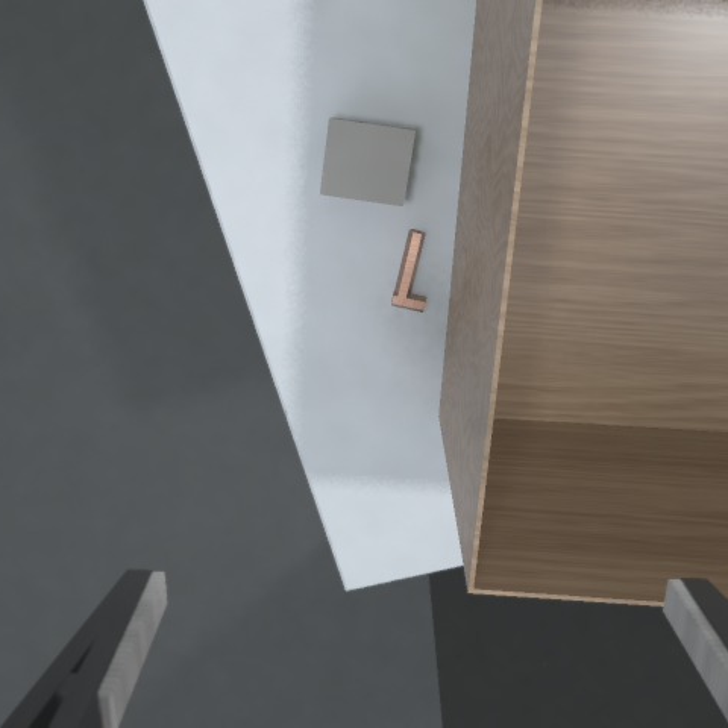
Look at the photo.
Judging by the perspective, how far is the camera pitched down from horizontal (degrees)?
71°
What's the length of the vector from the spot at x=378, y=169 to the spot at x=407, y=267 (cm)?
5.3 cm
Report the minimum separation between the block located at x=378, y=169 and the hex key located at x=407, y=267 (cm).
1.4 cm
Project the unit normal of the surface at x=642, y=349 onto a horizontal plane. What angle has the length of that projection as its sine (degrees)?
0°
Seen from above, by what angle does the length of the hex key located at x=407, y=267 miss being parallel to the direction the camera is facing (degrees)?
8°
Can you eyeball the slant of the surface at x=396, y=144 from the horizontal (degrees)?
0°
